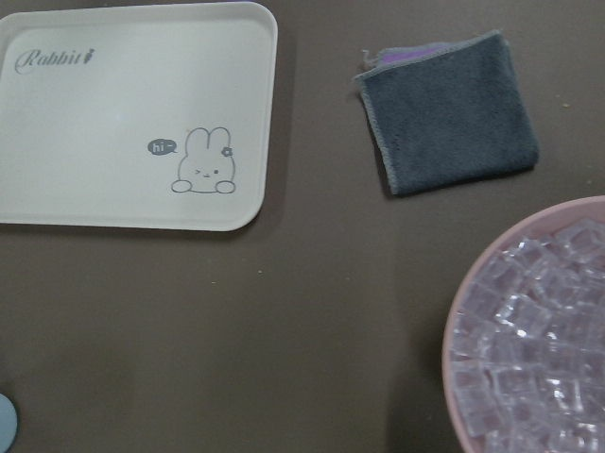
Question: How far is pixel (546,343) away from pixel (357,332), in mm? A rough figure will do. Number only.
Answer: 135

Question: quick q: pixel (399,279) farther from cam than pixel (112,26)?
Answer: nope

Question: Tell me the distance between the camera and pixel (428,276). Measure in mm. A rough figure will do. Number only.
Answer: 355

Question: Compared to pixel (546,343), how much farther from the lens is pixel (233,425), in mm? A rough figure will do. Number only.
Answer: 66

